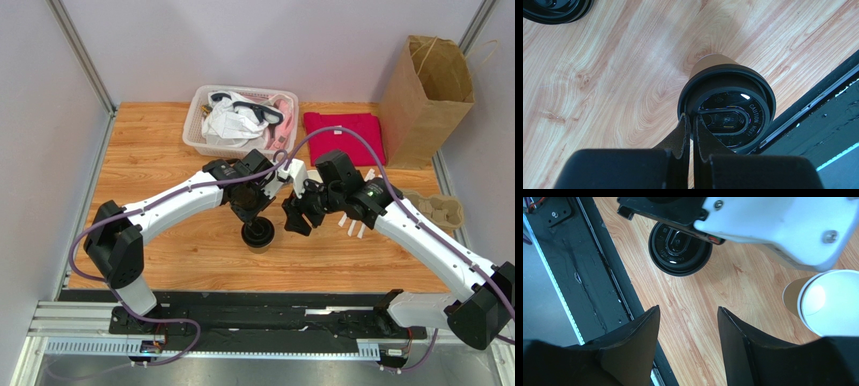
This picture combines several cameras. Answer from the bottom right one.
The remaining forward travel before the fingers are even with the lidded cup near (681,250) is 4.0 in.
